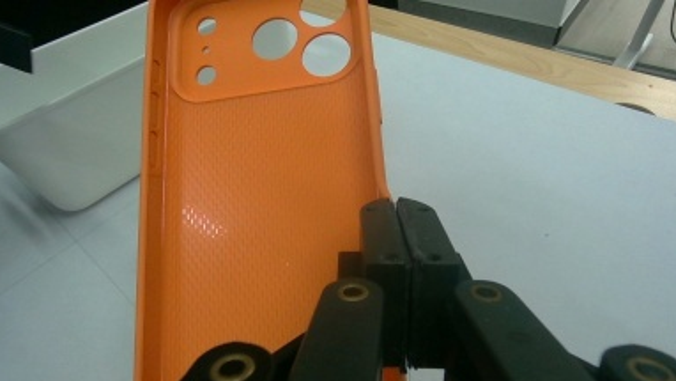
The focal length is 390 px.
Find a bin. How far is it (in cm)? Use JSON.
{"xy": [64, 133], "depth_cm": 27.9}
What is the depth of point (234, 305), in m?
0.142
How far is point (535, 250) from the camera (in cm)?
26.4
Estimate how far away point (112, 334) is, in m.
0.254
